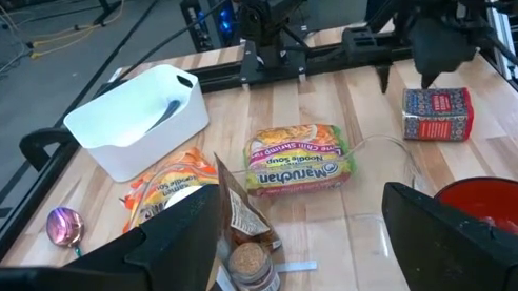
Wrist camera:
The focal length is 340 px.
Ranked by vertical place in the image, with rank 1 nearest the top edge, which of the ramen packet seen at 298,162 or the spice jar has the lower-numbered rank?
Options: the spice jar | the ramen packet

the ramen packet

With a gradient filter shading the upper part of the frame, which of the ramen packet seen at 298,162 or the spice jar receives heavier shading?
Options: the spice jar | the ramen packet

the ramen packet

